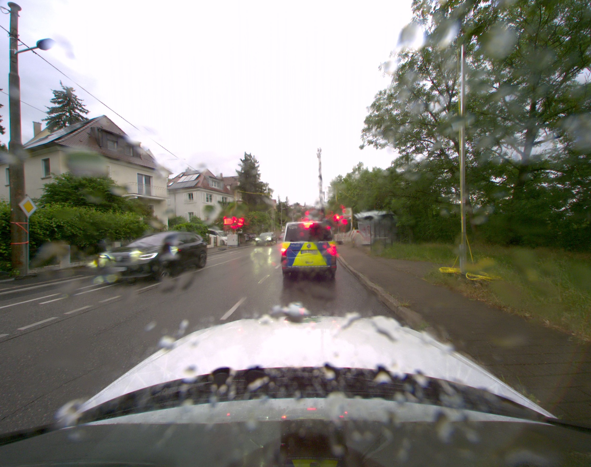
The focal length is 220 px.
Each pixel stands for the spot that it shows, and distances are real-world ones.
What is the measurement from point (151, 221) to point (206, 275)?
1623cm

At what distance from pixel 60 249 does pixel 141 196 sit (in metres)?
13.3

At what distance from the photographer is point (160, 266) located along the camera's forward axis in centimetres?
729

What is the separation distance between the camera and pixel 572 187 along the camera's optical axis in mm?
9575

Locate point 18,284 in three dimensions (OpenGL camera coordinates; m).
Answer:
(-8.44, -1.55, -6.64)

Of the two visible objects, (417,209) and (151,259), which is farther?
(417,209)

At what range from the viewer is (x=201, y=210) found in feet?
114

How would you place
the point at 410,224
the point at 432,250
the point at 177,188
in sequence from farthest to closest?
the point at 177,188
the point at 410,224
the point at 432,250

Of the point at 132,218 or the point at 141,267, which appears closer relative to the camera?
the point at 141,267

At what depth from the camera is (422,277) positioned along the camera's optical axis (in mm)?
6448

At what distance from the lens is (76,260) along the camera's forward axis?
32.4 feet

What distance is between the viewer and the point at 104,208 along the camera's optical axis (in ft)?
46.3

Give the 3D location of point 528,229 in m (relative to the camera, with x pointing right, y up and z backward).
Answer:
(11.97, 0.16, -11.54)

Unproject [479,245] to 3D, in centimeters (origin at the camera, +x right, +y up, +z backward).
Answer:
(959, -68, -1179)

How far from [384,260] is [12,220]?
14.6 meters

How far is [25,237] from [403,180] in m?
16.9

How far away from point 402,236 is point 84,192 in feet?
82.8

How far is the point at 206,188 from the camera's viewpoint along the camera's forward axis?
117 ft

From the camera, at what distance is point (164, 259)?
7.43m

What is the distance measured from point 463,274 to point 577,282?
207 centimetres

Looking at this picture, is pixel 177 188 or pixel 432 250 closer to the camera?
pixel 432 250

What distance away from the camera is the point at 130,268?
7084 mm

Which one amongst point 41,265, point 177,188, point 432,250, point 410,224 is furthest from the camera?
point 177,188
